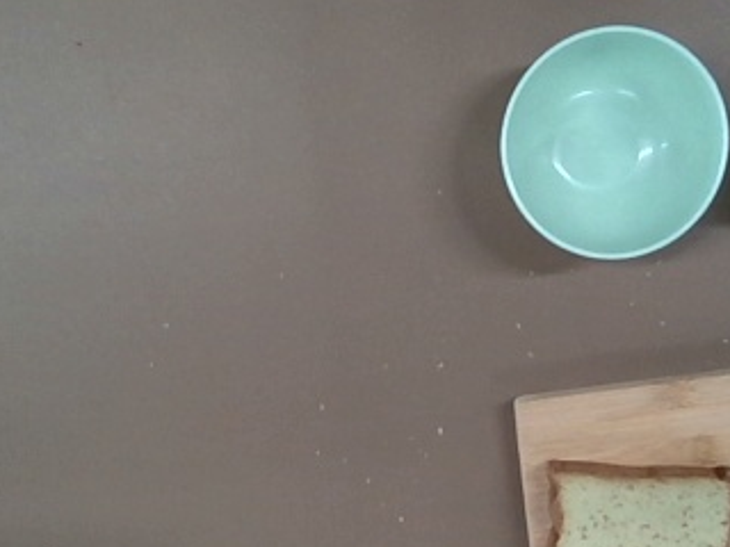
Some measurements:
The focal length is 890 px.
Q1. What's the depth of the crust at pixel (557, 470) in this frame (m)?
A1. 0.525 m.

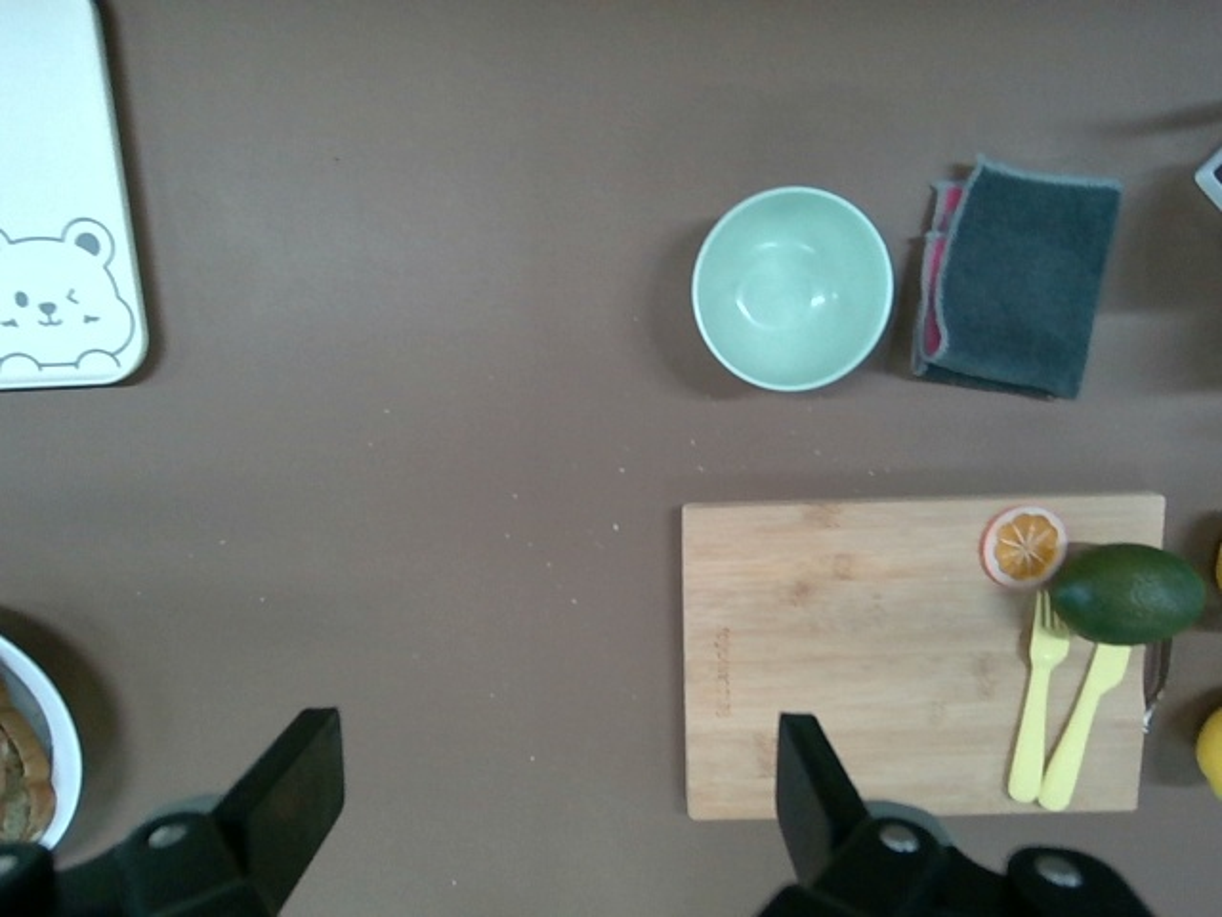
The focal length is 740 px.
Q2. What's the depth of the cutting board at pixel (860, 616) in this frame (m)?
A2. 0.517 m.

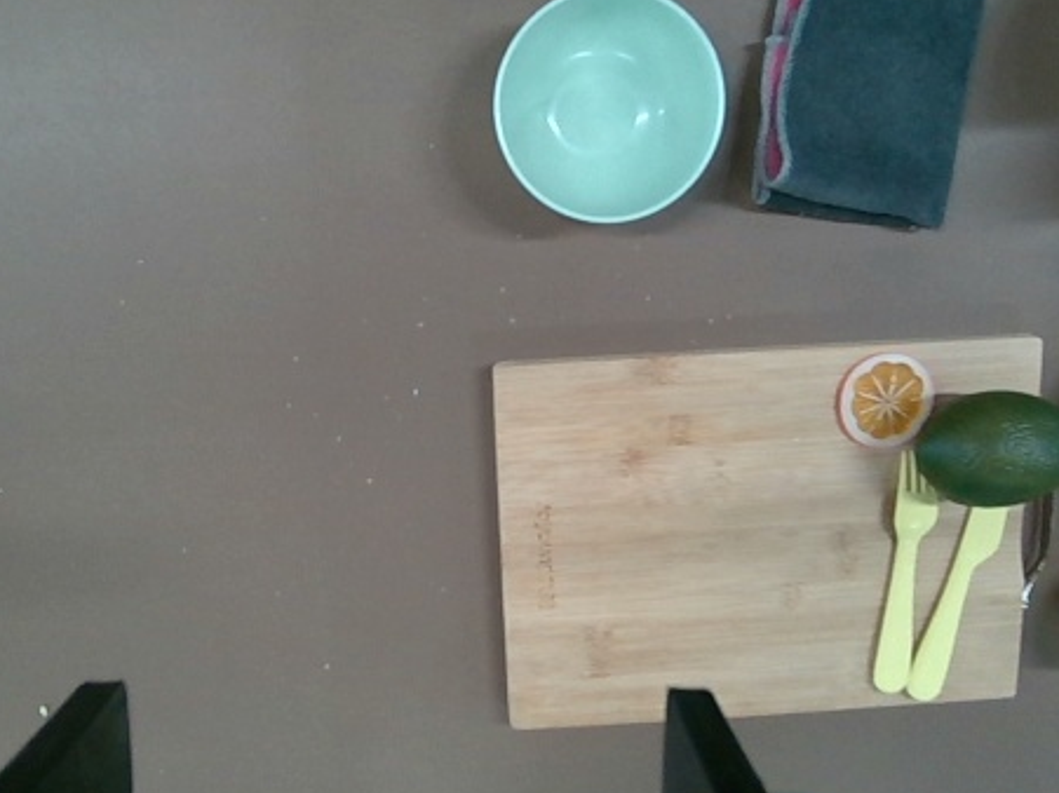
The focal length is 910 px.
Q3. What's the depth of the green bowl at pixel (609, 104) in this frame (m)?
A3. 0.507 m.

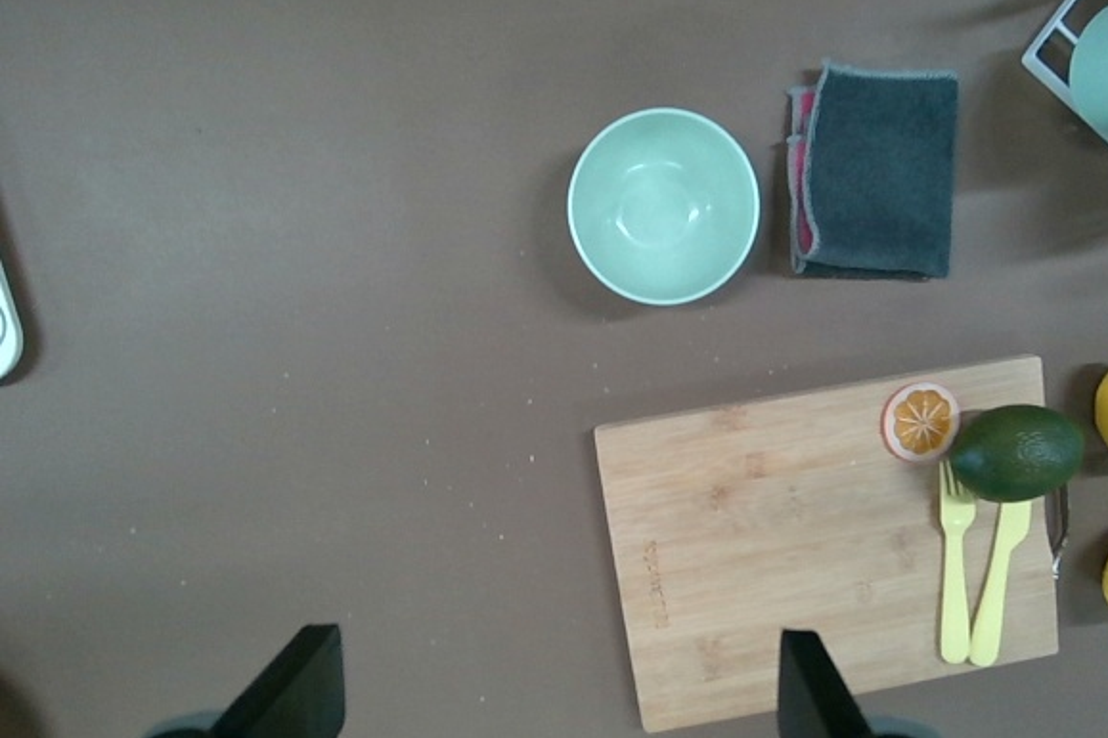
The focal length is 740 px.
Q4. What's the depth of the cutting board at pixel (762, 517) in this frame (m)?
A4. 0.536 m.

